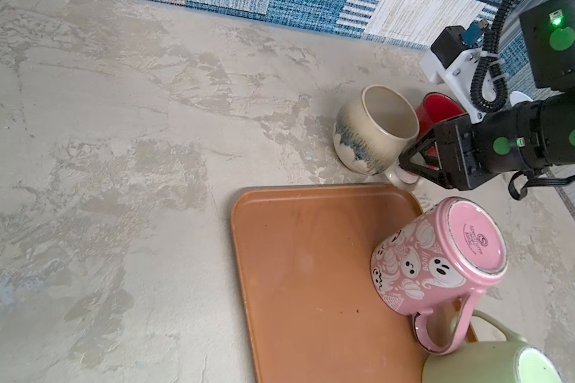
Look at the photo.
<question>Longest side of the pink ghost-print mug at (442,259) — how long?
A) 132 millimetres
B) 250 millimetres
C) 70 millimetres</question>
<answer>A</answer>
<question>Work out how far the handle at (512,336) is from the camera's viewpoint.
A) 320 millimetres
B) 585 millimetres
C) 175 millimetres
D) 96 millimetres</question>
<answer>A</answer>
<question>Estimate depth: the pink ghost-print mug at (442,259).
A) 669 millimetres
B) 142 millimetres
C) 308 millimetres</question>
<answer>C</answer>
